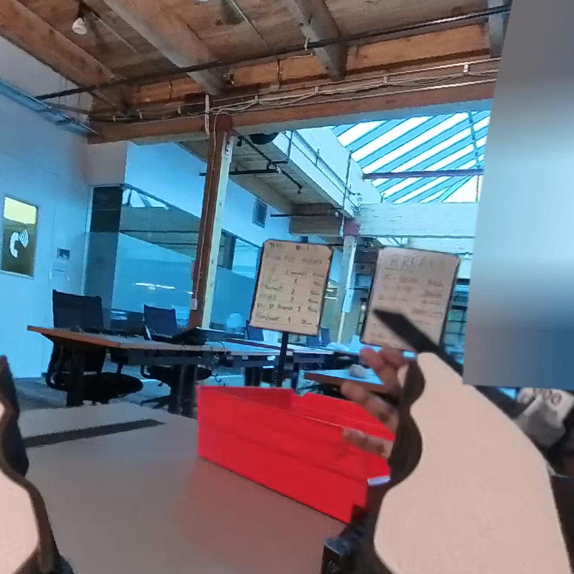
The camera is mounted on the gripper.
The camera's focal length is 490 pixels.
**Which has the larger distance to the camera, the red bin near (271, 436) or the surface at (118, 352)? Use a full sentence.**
Of the red bin near (271, 436) and the surface at (118, 352), the one sitting further away is the surface at (118, 352).

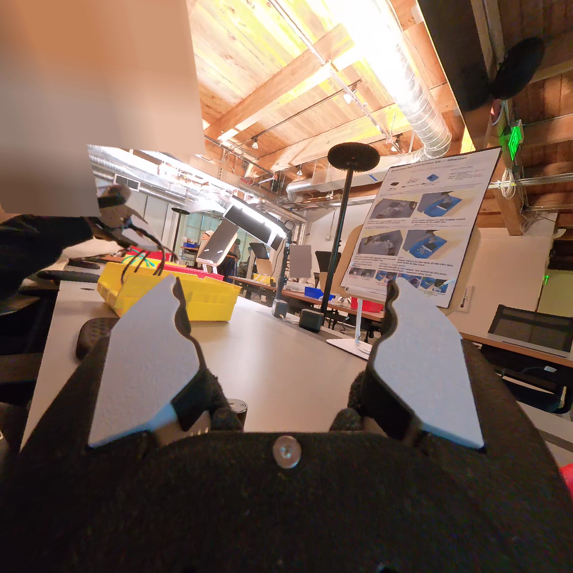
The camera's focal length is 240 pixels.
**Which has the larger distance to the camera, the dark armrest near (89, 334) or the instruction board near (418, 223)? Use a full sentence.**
Of the dark armrest near (89, 334) and the instruction board near (418, 223), the one sitting further away is the instruction board.

